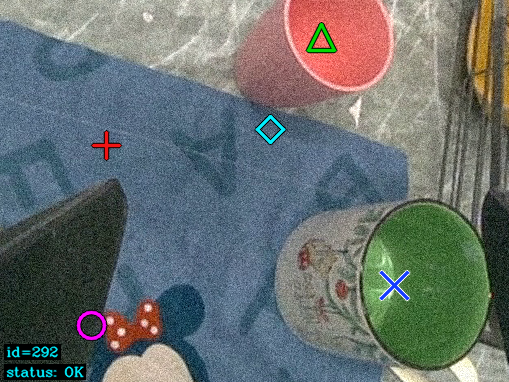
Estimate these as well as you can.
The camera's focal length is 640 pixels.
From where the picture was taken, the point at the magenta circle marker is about 13.9cm away.
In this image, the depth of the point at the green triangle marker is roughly 43.5cm.
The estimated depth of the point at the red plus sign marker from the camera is 41.1cm.
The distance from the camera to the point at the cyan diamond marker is 46.5cm.
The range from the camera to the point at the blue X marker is 46.8cm.
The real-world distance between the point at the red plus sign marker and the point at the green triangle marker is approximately 16.0cm.
